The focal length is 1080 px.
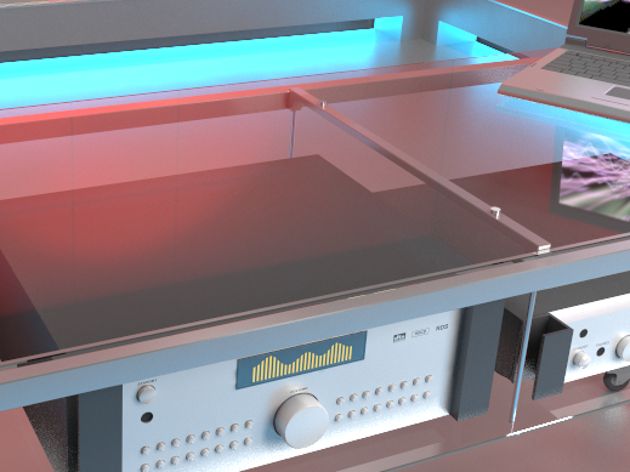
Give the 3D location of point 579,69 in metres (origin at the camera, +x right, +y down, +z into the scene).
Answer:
(0.36, -0.23, 1.51)

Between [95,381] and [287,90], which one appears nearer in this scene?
[95,381]

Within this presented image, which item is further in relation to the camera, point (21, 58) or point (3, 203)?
point (21, 58)

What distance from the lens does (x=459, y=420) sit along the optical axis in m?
1.11

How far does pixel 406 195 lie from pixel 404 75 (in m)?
0.42

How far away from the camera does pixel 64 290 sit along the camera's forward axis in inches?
35.0

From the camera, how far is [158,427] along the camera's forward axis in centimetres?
94

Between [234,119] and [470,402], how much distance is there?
436 millimetres

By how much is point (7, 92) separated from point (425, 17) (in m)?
1.71

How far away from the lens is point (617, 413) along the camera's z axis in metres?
2.04

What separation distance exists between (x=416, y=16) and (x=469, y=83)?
111 inches

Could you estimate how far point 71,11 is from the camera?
138 inches

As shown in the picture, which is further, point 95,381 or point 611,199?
point 611,199

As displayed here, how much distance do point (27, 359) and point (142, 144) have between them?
1.47ft

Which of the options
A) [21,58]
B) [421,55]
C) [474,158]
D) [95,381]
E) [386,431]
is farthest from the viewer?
[421,55]

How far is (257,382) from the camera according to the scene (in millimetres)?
972

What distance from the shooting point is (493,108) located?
4.57ft

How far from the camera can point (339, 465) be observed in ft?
3.46

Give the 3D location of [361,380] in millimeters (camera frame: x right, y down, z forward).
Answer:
(42, 135, 1037)

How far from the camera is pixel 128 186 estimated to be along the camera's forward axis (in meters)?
1.09

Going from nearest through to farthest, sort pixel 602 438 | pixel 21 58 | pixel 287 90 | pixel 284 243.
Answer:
pixel 284 243, pixel 287 90, pixel 602 438, pixel 21 58

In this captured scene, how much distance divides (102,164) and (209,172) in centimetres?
12

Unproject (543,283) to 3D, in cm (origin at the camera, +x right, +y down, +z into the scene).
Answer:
(21, 4, 104)
